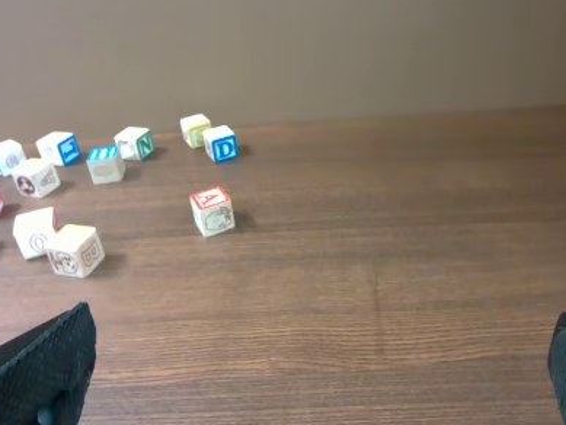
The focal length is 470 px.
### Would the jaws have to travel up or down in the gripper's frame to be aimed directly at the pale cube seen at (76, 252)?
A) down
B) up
A)

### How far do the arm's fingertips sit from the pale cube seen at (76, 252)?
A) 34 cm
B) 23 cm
A)

